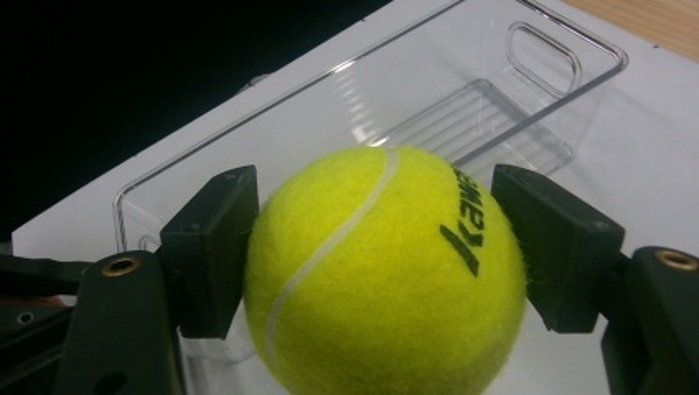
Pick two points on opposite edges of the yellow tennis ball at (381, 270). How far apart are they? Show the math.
True size ≈ 6.3 cm
Endpoints: (246, 270), (525, 270)
Apparent size = 525 - 246 = 279 px
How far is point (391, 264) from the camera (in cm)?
6.5
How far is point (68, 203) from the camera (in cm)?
31.6
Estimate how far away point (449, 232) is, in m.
0.070
